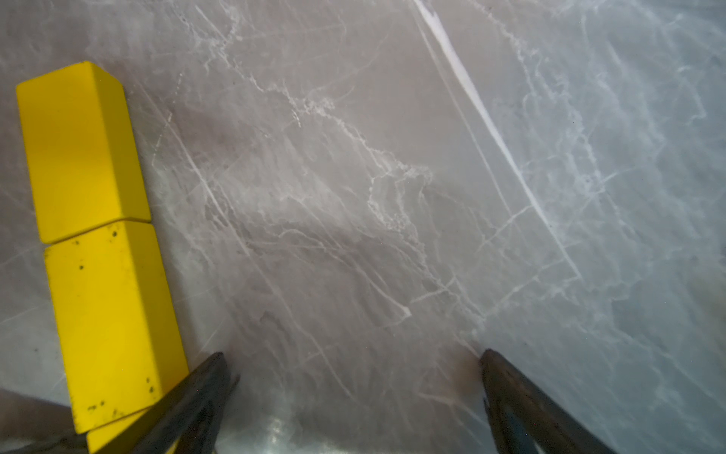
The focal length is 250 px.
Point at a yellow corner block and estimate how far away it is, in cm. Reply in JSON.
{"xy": [124, 361], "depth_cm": 8.7}
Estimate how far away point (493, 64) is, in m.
0.115
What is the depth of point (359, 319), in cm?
10.2
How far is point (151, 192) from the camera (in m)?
0.108
